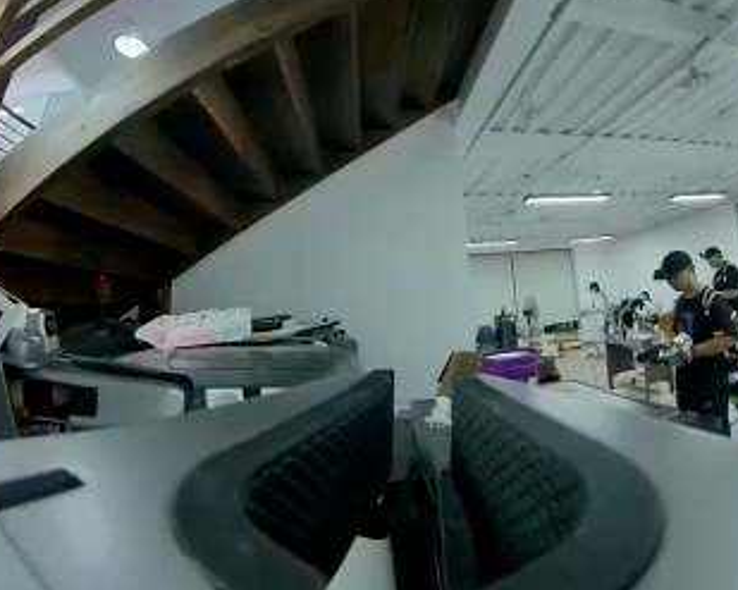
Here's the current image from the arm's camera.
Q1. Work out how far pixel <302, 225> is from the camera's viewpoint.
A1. 2041 mm, roughly.

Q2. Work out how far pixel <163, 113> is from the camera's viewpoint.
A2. 1024 mm, roughly.

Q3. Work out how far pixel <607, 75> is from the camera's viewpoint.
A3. 1780 mm, roughly.

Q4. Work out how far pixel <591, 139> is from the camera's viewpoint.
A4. 2682 mm, roughly.

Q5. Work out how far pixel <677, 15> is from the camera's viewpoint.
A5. 1067 mm, roughly.

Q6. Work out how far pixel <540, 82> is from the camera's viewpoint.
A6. 1956 mm, roughly.

